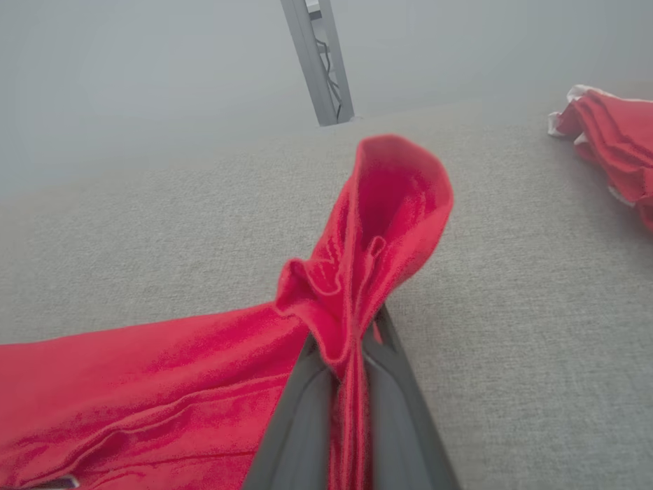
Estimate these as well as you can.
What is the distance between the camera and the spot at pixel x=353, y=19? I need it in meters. 0.564
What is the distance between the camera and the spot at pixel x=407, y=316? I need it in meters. 0.175
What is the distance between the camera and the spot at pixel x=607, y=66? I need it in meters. 0.541
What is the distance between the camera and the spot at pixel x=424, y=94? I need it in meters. 0.620
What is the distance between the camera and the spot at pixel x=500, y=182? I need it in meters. 0.231
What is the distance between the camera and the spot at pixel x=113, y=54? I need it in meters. 0.632
